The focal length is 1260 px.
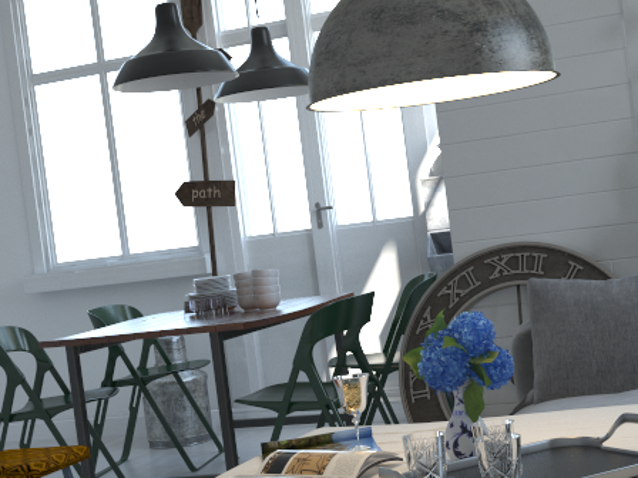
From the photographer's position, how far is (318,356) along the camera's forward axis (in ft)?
28.0

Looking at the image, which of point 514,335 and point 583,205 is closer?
point 514,335

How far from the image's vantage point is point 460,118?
18.6ft

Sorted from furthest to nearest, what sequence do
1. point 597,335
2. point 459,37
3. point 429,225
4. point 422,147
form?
1. point 422,147
2. point 429,225
3. point 597,335
4. point 459,37

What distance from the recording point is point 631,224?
17.8ft

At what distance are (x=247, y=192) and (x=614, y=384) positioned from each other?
14.2 feet

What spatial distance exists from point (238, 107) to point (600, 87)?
12.2 ft

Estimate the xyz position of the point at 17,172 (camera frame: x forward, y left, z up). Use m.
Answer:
(9.29, 2.21, 0.49)

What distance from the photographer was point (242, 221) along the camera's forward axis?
8717mm

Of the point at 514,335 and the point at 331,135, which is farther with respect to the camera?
the point at 331,135

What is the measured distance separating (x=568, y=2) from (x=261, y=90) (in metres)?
2.81

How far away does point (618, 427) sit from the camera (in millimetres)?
3164

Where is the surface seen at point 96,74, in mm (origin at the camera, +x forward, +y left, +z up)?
(9082, 1599, 1179)

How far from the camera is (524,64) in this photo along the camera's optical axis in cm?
276

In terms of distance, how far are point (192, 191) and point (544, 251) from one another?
3581 millimetres

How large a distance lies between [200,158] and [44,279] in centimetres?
146

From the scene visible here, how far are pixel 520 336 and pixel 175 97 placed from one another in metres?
4.40

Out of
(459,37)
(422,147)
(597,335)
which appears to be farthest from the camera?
(422,147)

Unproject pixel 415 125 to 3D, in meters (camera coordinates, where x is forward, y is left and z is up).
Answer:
(8.16, -0.62, 0.73)

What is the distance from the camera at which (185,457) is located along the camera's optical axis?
7219 millimetres

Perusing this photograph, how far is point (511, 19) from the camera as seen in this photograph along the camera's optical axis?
2775 millimetres

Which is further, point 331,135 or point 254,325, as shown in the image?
point 331,135

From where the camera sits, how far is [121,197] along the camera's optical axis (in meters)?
9.06
